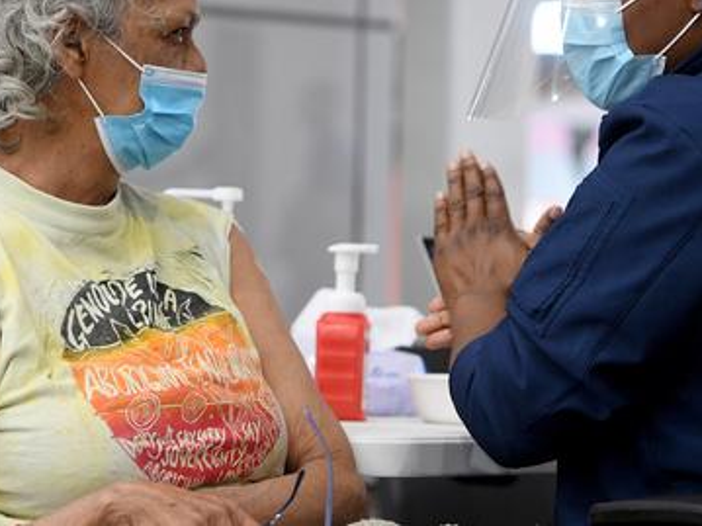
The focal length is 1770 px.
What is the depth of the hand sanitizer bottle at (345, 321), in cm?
237.1
